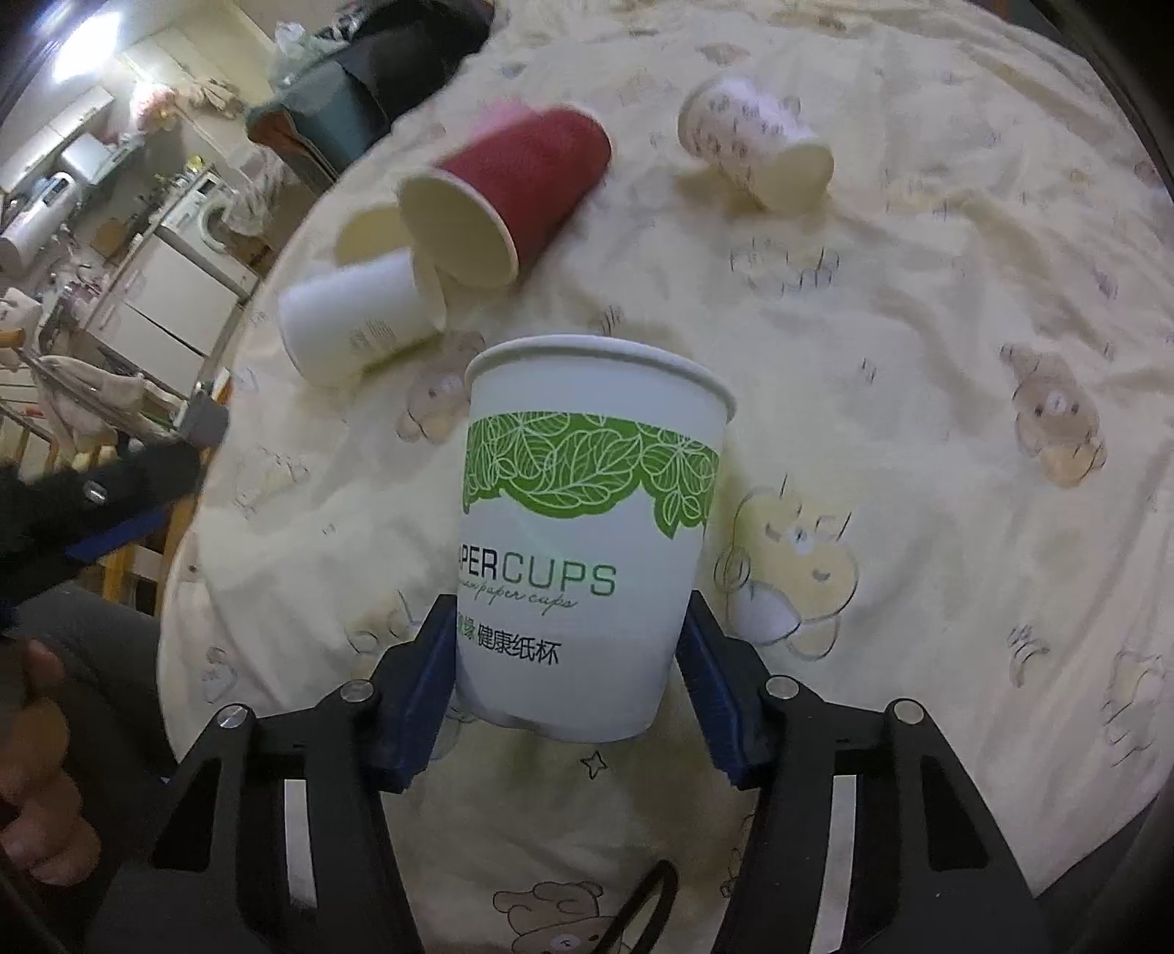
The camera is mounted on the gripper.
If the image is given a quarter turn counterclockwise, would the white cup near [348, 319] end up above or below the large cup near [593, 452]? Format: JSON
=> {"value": "below"}
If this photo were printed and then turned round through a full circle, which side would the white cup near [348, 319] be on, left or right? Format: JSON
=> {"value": "left"}
